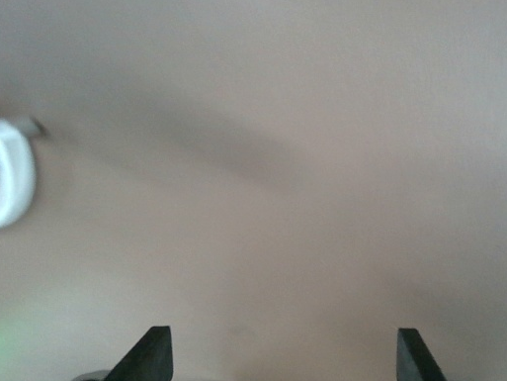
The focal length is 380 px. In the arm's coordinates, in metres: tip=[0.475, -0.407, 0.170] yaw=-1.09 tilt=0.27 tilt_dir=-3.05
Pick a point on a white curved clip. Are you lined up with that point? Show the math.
White curved clip: pixel (14, 189)
Going straight down, the gripper lands at: (318, 207)
Offset right in the image ≈ -0.279 m
Offset up in the image ≈ 0.015 m
Image right, in the arm's axes = (cos(yaw), sin(yaw)) = (cos(-1.09), sin(-1.09)) = (0.462, -0.887)
Image up, in the arm's axes = (-sin(yaw), cos(yaw)) = (0.887, 0.462)
Move = offset right × image right + offset up × image up = -0.279 × (0.462, -0.887) + 0.015 × (0.887, 0.462) = (-0.116, 0.254) m
Target = tip + move = (0.475, -0.407) + (-0.116, 0.254) = (0.359, -0.153) m
Length of the move = √((-0.116)² + 0.254²) = 0.279 m
Lined up (within 0.02 m)? 0.279 ≥ 0.02, so no
